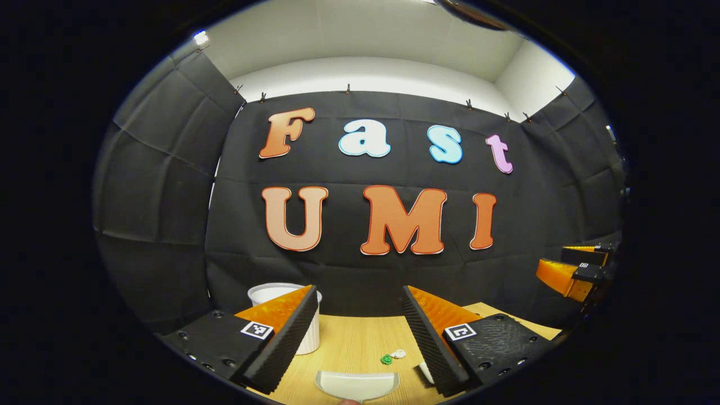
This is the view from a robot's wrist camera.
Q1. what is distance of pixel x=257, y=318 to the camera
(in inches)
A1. 2.6

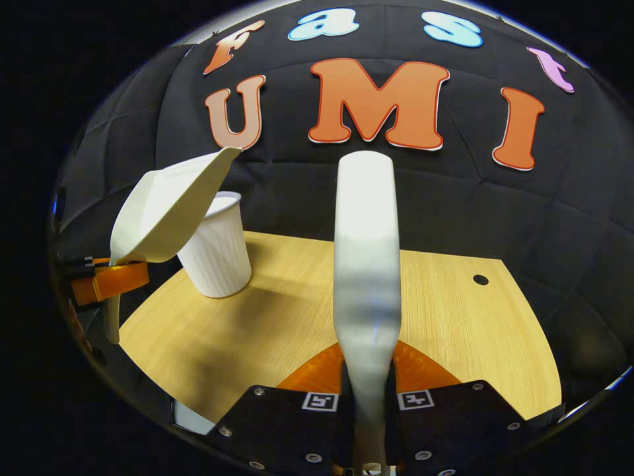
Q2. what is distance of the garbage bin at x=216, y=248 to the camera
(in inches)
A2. 14.4

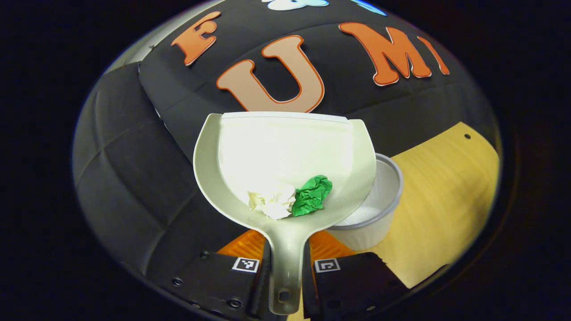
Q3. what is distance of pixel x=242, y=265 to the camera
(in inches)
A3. 2.3

